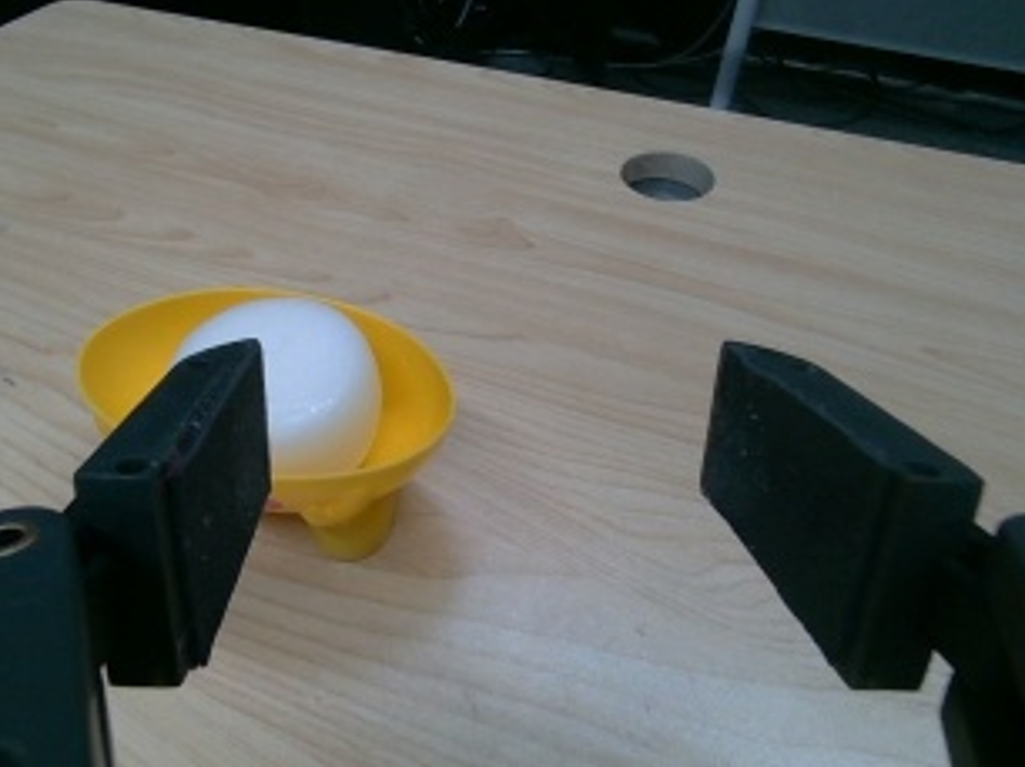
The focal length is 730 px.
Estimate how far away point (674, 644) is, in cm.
21.9
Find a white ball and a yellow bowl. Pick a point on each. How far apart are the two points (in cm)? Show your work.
White ball: at (316, 356), depth ≈ 22.1 cm
Yellow bowl: at (346, 500), depth ≈ 21.0 cm
Difference in the image plane ≈ 4.3 cm
Depth difference = 22.1 − 21.0 = 1.1 cm
Distance = √(difference in the image plane² + depth difference²) = √(4.3² + 1.1²) = 4.4 cm
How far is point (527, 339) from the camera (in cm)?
31.3
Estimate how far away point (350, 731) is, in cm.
20.7
